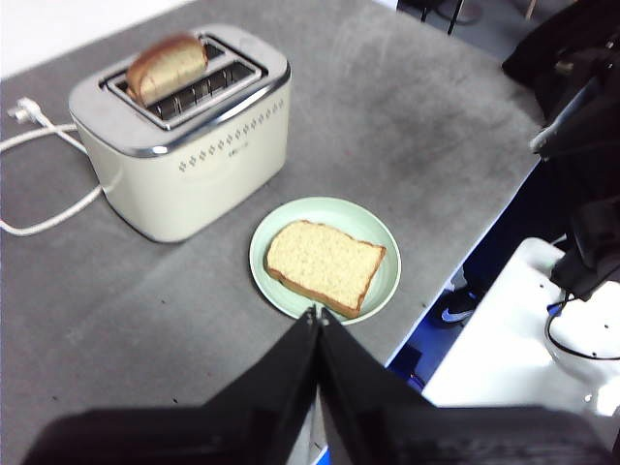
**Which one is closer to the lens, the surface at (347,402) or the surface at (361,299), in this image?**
The surface at (347,402)

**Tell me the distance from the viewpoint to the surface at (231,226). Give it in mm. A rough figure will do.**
About 616 mm

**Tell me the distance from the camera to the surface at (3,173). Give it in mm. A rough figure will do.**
About 629 mm

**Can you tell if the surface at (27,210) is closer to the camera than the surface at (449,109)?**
Yes

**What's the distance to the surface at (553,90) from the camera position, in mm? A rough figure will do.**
About 794 mm

